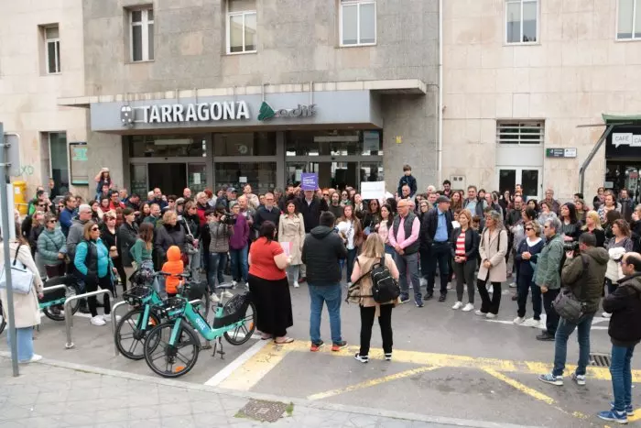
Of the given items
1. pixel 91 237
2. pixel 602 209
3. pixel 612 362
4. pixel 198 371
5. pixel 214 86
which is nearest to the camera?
pixel 612 362

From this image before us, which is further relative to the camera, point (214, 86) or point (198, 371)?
point (214, 86)

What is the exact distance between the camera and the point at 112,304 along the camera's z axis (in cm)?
967

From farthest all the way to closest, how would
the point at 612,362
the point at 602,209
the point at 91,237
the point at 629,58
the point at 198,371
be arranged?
the point at 629,58 > the point at 602,209 > the point at 91,237 > the point at 198,371 > the point at 612,362

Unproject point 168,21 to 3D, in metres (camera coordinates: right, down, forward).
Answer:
(-5.11, -6.45, 18.47)

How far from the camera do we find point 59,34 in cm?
2084

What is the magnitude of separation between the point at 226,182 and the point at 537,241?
1292 centimetres

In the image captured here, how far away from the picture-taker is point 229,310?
7473 mm

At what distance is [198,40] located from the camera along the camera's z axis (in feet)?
59.7

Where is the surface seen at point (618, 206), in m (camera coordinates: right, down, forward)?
(7.48, -0.18, 13.84)

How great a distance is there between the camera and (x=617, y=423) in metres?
5.46

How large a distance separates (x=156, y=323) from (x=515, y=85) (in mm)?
12935

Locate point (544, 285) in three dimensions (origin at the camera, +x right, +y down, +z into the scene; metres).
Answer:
(3.16, 1.01, 7.77)

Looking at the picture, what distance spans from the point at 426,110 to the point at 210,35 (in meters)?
7.49

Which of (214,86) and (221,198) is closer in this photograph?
(221,198)

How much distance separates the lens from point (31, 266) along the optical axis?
22.7ft

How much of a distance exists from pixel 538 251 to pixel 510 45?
955 cm

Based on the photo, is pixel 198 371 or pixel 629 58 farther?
pixel 629 58

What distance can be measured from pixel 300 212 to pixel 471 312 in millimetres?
4540

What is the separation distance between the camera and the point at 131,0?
747 inches

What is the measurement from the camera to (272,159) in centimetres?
1855

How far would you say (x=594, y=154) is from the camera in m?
14.6

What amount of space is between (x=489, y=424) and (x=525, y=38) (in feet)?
44.7
